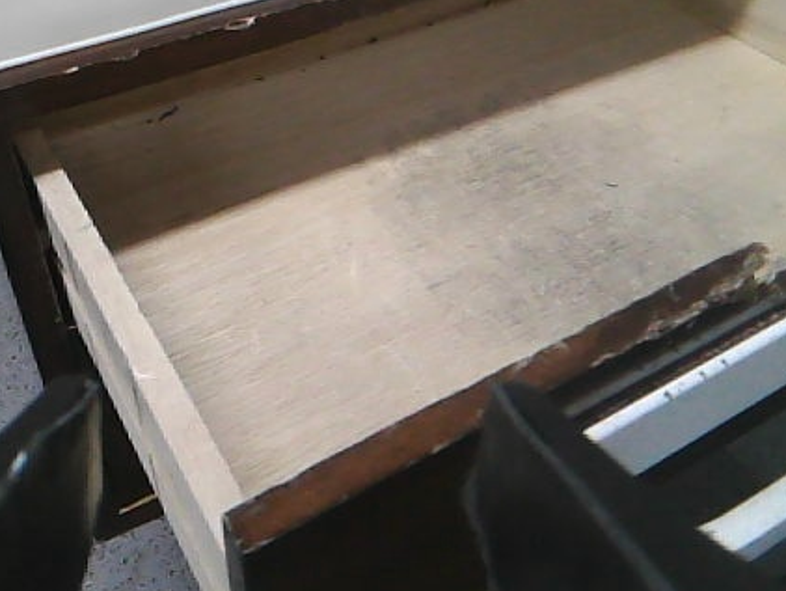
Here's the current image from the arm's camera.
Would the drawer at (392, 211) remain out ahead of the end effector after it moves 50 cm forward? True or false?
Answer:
false
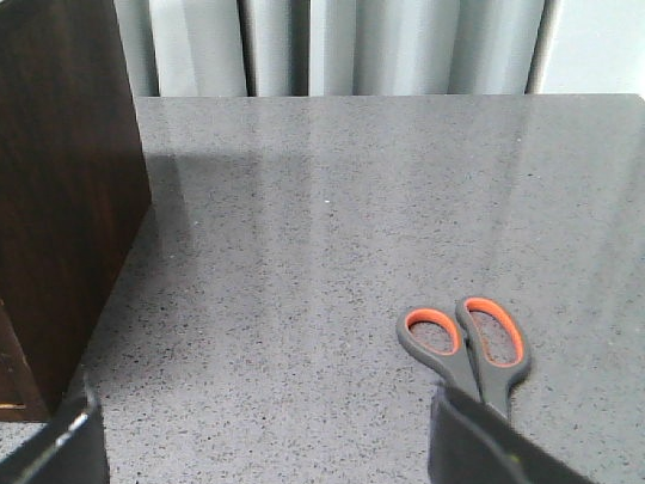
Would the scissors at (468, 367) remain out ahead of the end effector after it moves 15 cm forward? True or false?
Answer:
true
